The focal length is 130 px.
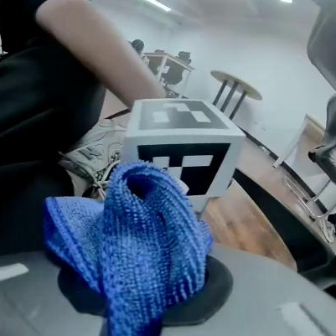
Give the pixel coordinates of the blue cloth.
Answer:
(132, 244)

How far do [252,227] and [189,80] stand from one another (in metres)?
3.27

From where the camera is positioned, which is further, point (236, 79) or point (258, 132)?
point (258, 132)

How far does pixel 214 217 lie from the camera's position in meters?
0.30

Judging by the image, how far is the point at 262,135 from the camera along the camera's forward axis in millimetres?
2054

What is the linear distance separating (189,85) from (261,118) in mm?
1739

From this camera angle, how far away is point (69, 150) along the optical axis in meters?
0.16

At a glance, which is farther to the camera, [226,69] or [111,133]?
[226,69]

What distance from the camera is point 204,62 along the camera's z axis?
7.768ft

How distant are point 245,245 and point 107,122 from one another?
16.94 inches

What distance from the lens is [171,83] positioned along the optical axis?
2795mm

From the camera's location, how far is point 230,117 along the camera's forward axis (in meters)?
2.29

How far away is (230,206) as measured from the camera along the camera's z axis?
0.36 metres

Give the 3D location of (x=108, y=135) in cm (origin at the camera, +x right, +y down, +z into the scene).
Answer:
(-11.1, -6.1, 21.8)

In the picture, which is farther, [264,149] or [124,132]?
[264,149]

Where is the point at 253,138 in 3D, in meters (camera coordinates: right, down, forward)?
(1.609, -0.543, 2.152)

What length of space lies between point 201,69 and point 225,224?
325.0 cm

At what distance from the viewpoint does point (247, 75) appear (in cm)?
195.0
